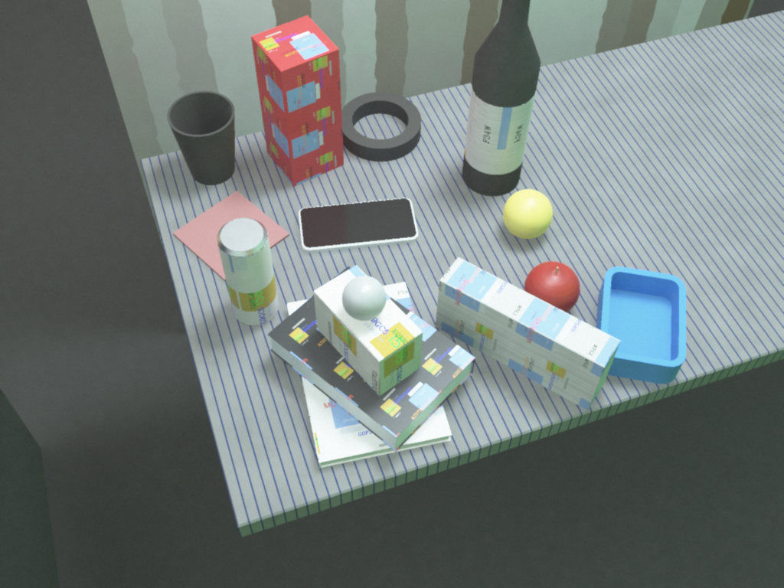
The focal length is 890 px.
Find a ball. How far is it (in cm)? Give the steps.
Pixel: (364, 298)
Edge pixels: (348, 314), (379, 283)
Size in pixels = √((379 - 348)² + (314 - 283)²) = 44 px
True size ≈ 4.2 cm
Distance = focal length · true size / size in pixels = 890 · 4.2 / 44 = 85.0 cm
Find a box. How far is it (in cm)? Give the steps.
Pixel: (300, 99)
Edge pixels: (291, 21), (313, 177)
Size in pixels = √((313 - 291)² + (177 - 21)²) = 158 px
True size ≈ 20.1 cm
Distance = focal length · true size / size in pixels = 890 · 20.1 / 158 = 113.2 cm
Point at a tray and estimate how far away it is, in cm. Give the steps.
Pixel: (644, 323)
Edge pixels: (597, 322), (685, 328)
Size in pixels = √((685 - 597)² + (328 - 322)²) = 88 px
True size ≈ 9.7 cm
Distance = focal length · true size / size in pixels = 890 · 9.7 / 88 = 98.1 cm
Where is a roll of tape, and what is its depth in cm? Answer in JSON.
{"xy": [380, 146], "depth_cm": 115.7}
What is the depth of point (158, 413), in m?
1.681
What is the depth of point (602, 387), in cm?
97.4
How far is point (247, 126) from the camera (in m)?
1.418
